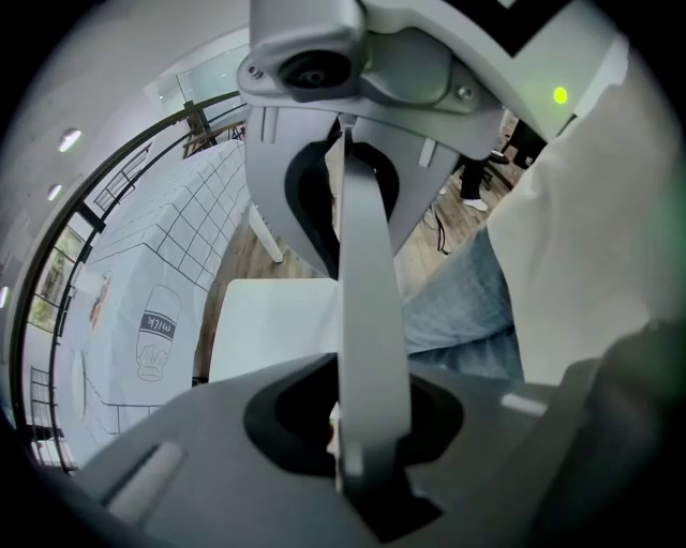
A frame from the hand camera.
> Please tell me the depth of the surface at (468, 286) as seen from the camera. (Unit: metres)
0.235 metres
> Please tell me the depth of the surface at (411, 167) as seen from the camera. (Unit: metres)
0.061 metres
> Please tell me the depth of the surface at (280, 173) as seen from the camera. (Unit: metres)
0.064 metres
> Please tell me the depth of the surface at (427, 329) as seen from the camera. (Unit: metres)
0.328 metres
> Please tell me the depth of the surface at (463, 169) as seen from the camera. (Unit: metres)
1.621 metres
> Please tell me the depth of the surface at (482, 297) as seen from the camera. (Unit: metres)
0.213 metres
